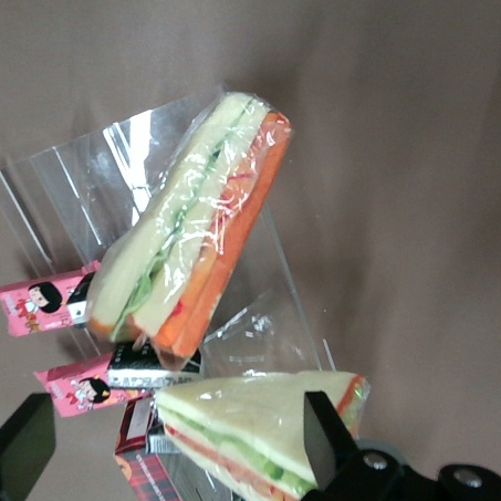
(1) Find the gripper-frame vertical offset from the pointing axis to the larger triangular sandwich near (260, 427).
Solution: down: 64 mm
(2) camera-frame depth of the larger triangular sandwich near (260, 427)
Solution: 250 mm
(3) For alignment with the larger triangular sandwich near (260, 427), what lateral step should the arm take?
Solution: right: 39 mm
